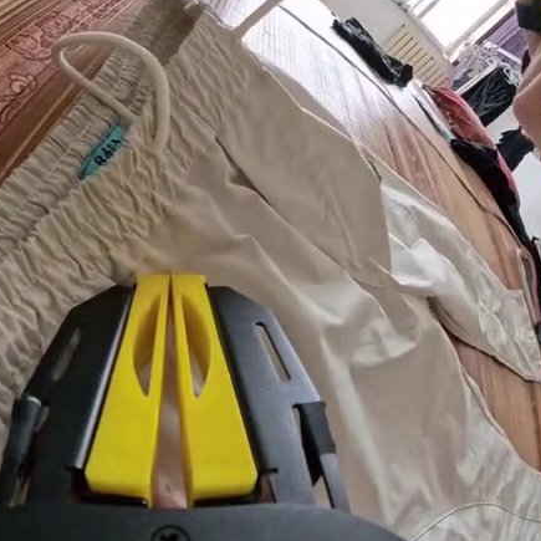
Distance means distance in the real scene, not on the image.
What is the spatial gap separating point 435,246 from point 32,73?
78.0cm

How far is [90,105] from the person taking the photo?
0.260 m

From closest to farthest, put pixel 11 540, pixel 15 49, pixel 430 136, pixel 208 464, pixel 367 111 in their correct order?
pixel 11 540
pixel 208 464
pixel 15 49
pixel 367 111
pixel 430 136

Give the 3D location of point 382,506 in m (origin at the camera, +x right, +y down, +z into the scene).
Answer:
(0.123, 0.222, 0.296)

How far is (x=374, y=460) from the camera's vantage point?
1.001 feet

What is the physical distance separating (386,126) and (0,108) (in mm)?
989

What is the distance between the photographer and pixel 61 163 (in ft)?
0.723

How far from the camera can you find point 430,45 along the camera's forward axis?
13.684ft

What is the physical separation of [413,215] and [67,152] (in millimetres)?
677

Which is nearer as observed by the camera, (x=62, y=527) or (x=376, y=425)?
(x=62, y=527)

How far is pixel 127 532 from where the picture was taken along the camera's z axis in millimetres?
43

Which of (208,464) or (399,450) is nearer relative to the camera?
(208,464)

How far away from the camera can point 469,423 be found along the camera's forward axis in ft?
1.575

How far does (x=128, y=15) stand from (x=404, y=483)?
2.317 feet

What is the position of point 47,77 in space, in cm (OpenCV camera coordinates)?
(-20.5, -19.6, 26.7)

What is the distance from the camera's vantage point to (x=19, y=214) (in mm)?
181

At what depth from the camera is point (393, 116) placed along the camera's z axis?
1126 millimetres

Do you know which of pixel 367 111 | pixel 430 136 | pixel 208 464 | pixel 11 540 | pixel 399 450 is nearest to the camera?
pixel 11 540

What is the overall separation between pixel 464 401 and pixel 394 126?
0.868 metres

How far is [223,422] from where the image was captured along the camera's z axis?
73mm

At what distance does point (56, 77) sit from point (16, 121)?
8.3cm

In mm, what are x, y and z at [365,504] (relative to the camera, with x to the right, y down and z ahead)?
(98, 205, 278)

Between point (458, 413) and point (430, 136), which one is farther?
point (430, 136)
